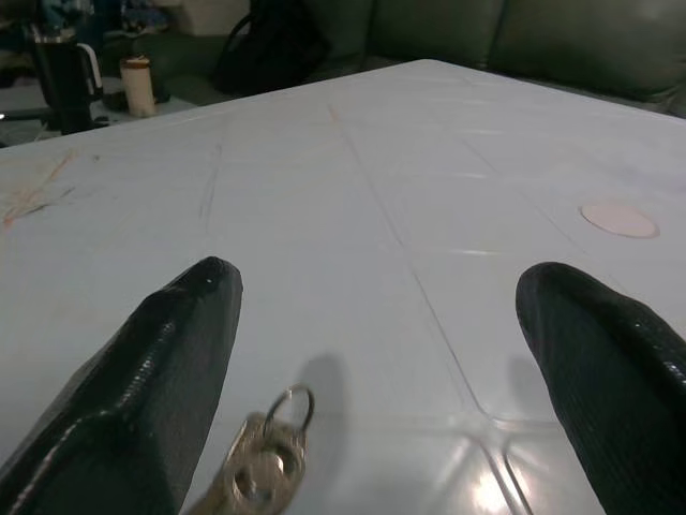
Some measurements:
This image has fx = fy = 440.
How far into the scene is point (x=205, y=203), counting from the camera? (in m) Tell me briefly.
0.276 meters, roughly.
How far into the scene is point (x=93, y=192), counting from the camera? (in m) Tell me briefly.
0.278 meters, roughly.
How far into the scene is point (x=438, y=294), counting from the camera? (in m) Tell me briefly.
0.216 meters, roughly.
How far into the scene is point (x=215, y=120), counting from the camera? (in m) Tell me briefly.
0.413 meters, roughly.
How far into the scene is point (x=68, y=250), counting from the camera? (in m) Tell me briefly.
0.225 meters, roughly.
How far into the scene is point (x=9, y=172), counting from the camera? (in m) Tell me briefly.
0.295 meters, roughly.
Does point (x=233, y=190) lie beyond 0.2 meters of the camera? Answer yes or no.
Yes
